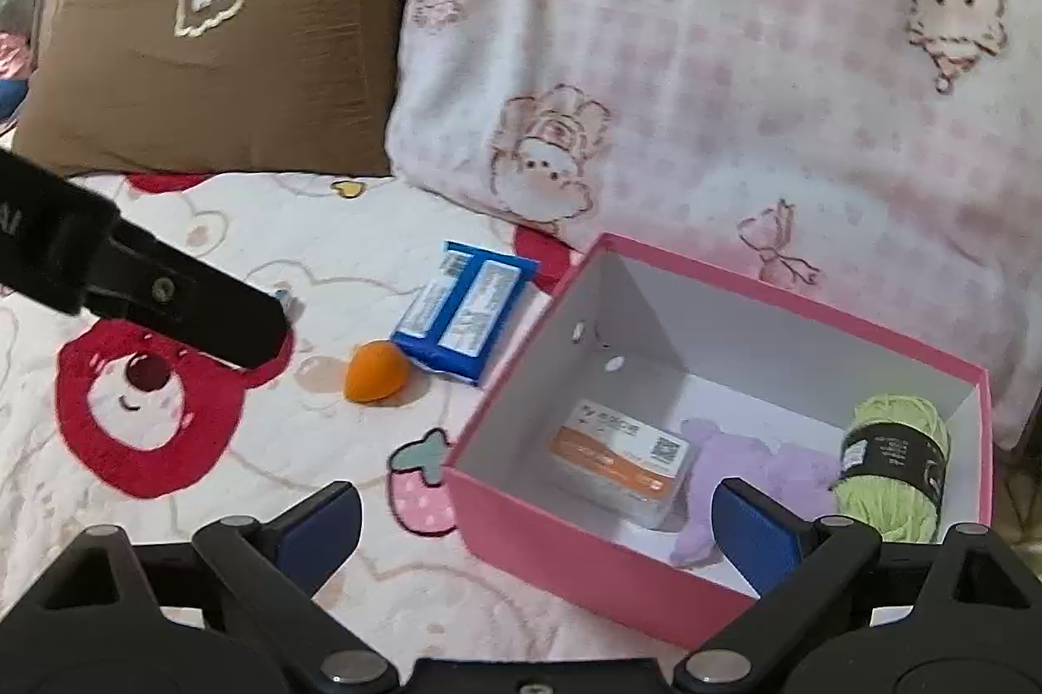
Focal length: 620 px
Operator: Is the horizontal gap from the pink box near 706,341 to the right edge bigger than half the image width?
Robot: no
Operator: Would cropping away the right half of the photo leave the brown pillow near 232,39 in it?
Robot: yes
